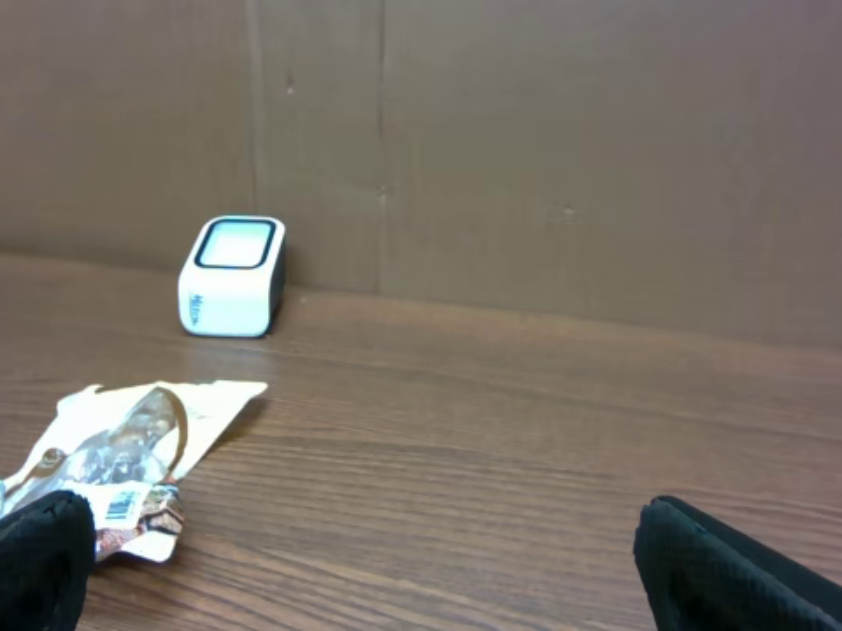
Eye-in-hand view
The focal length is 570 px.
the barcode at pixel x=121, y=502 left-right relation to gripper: left
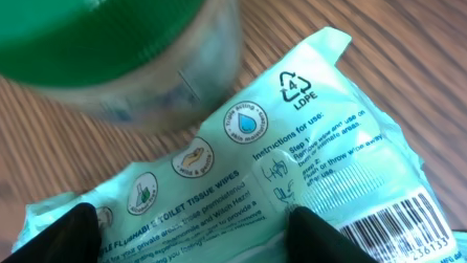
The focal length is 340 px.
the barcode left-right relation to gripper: right
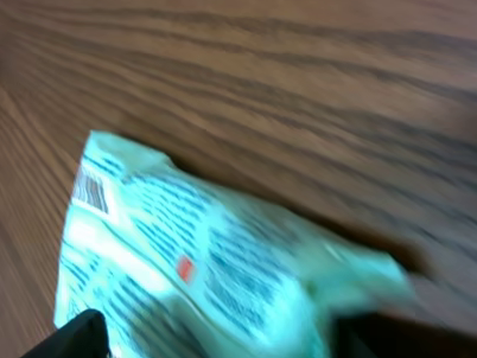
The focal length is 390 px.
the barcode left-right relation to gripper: left
